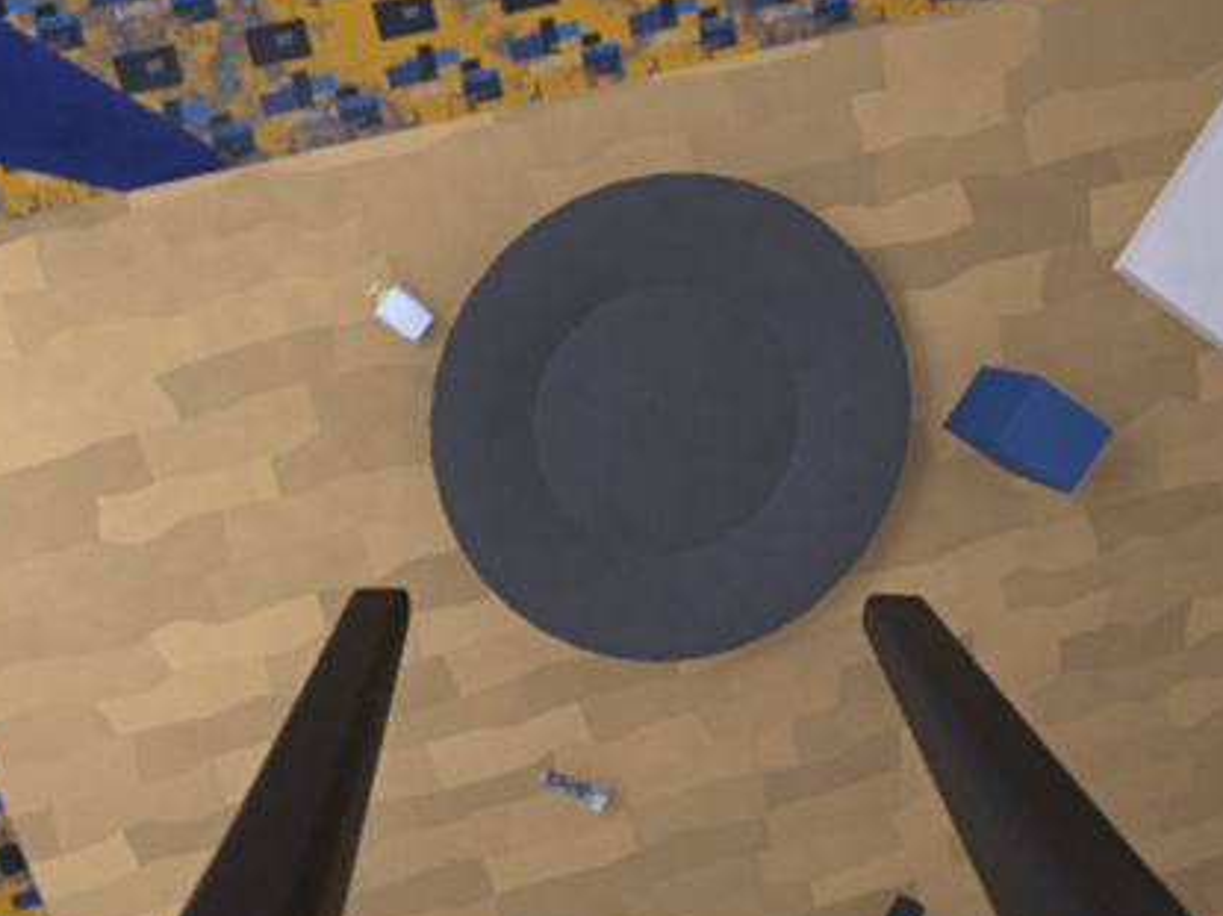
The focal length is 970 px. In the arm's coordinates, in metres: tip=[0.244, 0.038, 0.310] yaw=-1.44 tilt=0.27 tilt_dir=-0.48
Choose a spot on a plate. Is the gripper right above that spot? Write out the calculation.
Plate: pixel (670, 416)
Where the gripper would land: (467, 357)
Error right in the image ≈ 0.089 m
Error up in the image ≈ -0.027 m
Image right, in the arm's axes = (cos(yaw), sin(yaw)) = (cos(-1.44), sin(-1.44)) = (0.130, -0.991)
Image up, in the arm's axes = (-sin(yaw), cos(yaw)) = (0.991, 0.130)
Move = error right · image right + error up · image up = 0.089 · (0.130, -0.991) + (-0.027) · (0.991, 0.130) = (-0.015, -0.092) m
Target = tip + move = (0.244, 0.038) + (-0.015, -0.092) = (0.229, -0.054) m
Length of the move = √((-0.015)² + (-0.092)²) = 0.093 m
Lined up (within 0.02 m)? 0.093 ≥ 0.02, so no
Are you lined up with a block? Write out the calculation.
Block: pixel (1029, 428)
Where the gripper would land: (467, 357)
Error right in the image ≈ 0.234 m
Error up in the image ≈ -0.028 m
Image right, in the arm's axes = (cos(yaw), sin(yaw)) = (cos(-1.44), sin(-1.44)) = (0.130, -0.991)
Image up, in the arm's axes = (-sin(yaw), cos(yaw)) = (0.991, 0.130)
Move = error right · image right + error up · image up = 0.234 · (0.130, -0.991) + (-0.028) · (0.991, 0.130) = (0.003, -0.236) m
Target = tip + move = (0.244, 0.038) + (0.003, -0.236) = (0.247, -0.198) m
Length of the move = √(0.003² + (-0.236)²) = 0.236 m
Lined up (within 0.02 m)? 0.236 ≥ 0.02, so no
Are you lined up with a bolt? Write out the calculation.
Bolt: pixel (579, 790)
Where the gripper would land: (467, 357)
Error right in the image ≈ 0.051 m
Error up in the image ≈ -0.199 m
Image right, in the arm's axes = (cos(yaw), sin(yaw)) = (cos(-1.44), sin(-1.44)) = (0.130, -0.991)
Image up, in the arm's axes = (-sin(yaw), cos(yaw)) = (0.991, 0.130)
Move = error right · image right + error up · image up = 0.051 · (0.130, -0.991) + (-0.199) · (0.991, 0.130) = (-0.191, -0.076) m
Target = tip + move = (0.244, 0.038) + (-0.191, -0.076) = (0.053, -0.038) m
Length of the move = √((-0.191)² + (-0.076)²) = 0.206 m
Lined up (within 0.02 m)? 0.206 ≥ 0.02, so no
